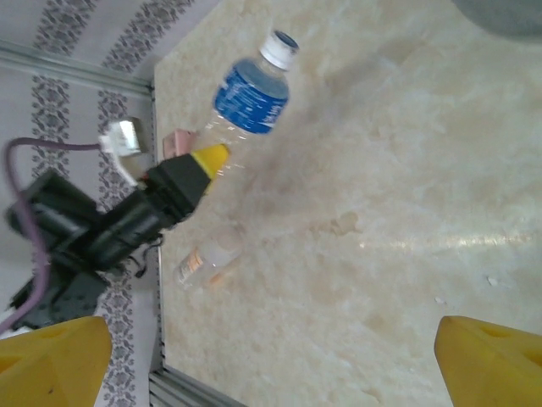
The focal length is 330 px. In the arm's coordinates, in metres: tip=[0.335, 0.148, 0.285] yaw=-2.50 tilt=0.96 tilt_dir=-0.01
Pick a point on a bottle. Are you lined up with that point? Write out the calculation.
Bottle: at (221, 248)
Spot straight below the gripper: (517, 262)
Error right in the image ≈ -0.369 m
Error up in the image ≈ 0.001 m
Image right, in the arm's axes = (cos(yaw), sin(yaw)) = (cos(-2.50), sin(-2.50)) = (-0.801, -0.598)
Image up, in the arm's axes = (-sin(yaw), cos(yaw)) = (0.598, -0.801)
Move = error right × image right + error up × image up = -0.369 × (-0.801, -0.598) + 0.001 × (0.598, -0.801) = (0.296, 0.220) m
Target = tip + move = (0.335, 0.148) + (0.296, 0.220) = (0.631, 0.368) m
Distance to move = √(0.296² + 0.220²) = 0.369 m
Lined up (within 0.02 m)? 0.369 ≥ 0.02, so no
